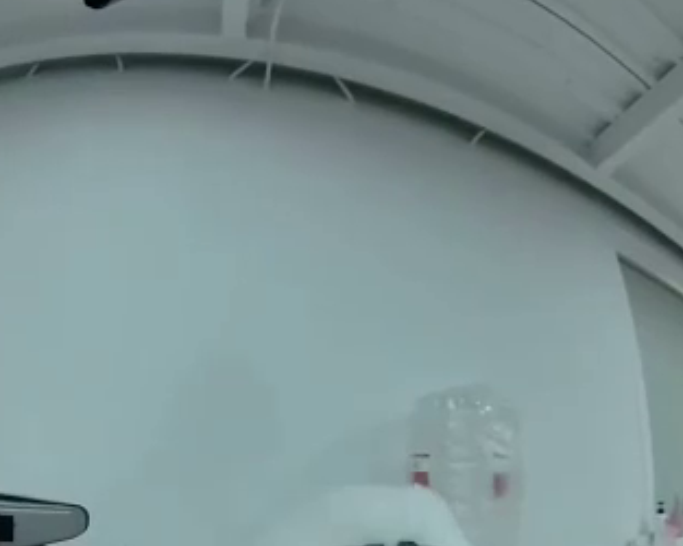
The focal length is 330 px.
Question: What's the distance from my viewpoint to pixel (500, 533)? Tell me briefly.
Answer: Along the camera's viewing axis, pixel (500, 533) is 0.50 m out.

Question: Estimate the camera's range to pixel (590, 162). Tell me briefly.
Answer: Pixel (590, 162) appears at a camera distance of 1.60 m.

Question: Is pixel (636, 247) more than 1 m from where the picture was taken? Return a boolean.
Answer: true

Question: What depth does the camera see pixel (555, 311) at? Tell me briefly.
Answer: The distance from the camera to pixel (555, 311) is 1.22 m.

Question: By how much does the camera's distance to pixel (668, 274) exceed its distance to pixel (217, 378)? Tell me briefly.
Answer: Depth-wise, pixel (668, 274) exceeds pixel (217, 378) by 1.05 m.

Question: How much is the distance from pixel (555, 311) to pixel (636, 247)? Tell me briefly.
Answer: A straight line from pixel (555, 311) to pixel (636, 247) would be 1.21 m long.

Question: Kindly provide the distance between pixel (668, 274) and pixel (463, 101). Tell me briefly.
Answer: The 3D distance between pixel (668, 274) and pixel (463, 101) comes to 2.06 m.

